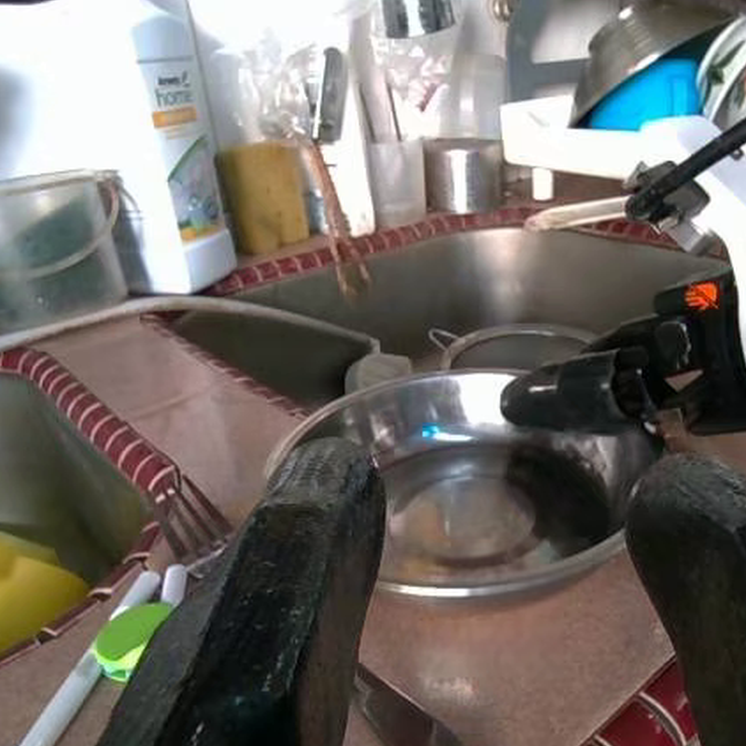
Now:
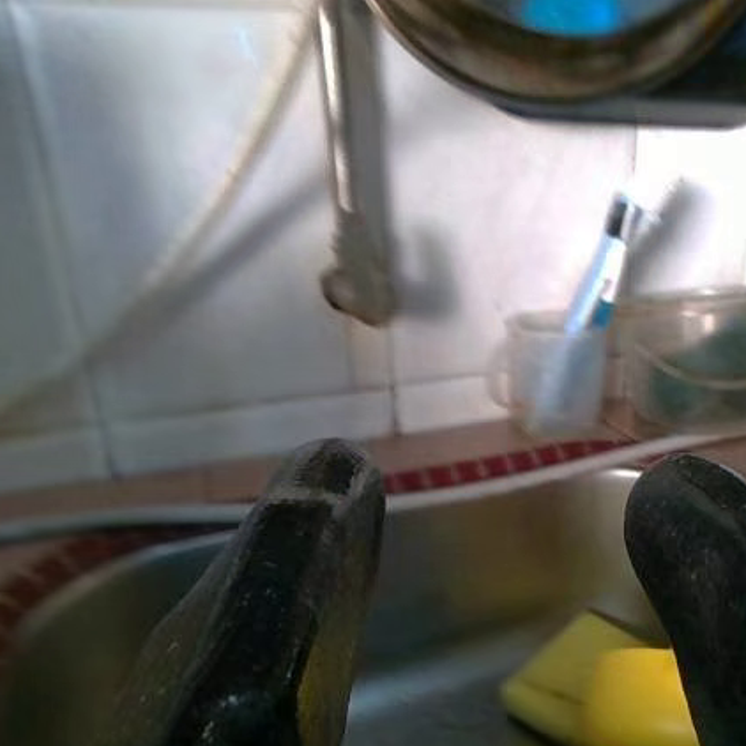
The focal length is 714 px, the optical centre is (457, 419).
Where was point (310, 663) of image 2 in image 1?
on the gripper
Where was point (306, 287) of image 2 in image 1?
out of view
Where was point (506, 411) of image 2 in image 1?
out of view
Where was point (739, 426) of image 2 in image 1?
[75, 314]
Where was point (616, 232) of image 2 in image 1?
out of view
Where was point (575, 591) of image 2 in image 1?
out of view
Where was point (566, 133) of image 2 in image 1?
out of view
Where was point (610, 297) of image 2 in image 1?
out of view
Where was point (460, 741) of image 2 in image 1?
out of view
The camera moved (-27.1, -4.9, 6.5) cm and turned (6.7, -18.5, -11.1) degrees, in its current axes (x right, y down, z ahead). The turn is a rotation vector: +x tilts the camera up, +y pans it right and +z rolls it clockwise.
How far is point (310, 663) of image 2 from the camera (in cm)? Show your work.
Same point in image 1: it moves with the camera, so can't triangulate
Depth by eye ≈ 6.2 cm
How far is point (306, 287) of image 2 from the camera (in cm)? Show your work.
Same point in image 1: out of view, so can't triangulate
Depth by eye ≈ 46.2 cm
